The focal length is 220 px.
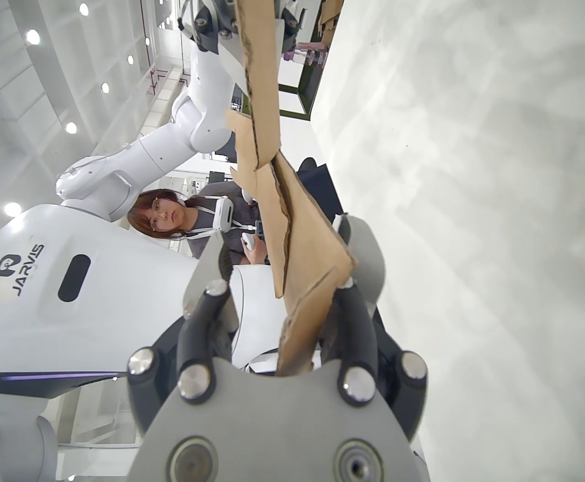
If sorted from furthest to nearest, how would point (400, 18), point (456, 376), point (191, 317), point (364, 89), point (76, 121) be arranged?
1. point (76, 121)
2. point (364, 89)
3. point (400, 18)
4. point (456, 376)
5. point (191, 317)

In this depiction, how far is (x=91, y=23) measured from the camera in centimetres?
360.9

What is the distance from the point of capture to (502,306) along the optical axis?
0.557 ft

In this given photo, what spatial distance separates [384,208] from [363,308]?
28.9 cm

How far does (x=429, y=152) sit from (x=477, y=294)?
0.535ft

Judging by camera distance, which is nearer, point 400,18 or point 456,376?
point 456,376

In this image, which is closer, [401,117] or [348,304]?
[348,304]

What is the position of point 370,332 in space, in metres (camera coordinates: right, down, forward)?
(0.027, 0.033, 0.069)

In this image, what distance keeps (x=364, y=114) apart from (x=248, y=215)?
72.1 centimetres

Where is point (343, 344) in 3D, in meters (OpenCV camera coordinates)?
(0.018, 0.036, 0.068)

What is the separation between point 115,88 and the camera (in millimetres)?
4615

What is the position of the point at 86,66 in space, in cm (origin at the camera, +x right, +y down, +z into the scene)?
(-379.1, -314.3, 376.2)

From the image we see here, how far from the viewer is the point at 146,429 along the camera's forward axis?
0.05m

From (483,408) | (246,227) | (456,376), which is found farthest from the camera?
(246,227)

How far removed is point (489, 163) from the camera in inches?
7.23

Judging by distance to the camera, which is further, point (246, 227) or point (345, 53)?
point (246, 227)

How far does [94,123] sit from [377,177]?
6004 millimetres

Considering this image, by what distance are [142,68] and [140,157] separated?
7.10 meters

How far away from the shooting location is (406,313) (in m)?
0.28

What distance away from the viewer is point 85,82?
12.511 ft

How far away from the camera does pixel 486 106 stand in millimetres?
183

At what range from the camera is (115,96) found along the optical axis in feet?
15.33

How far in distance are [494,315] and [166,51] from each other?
762.8cm
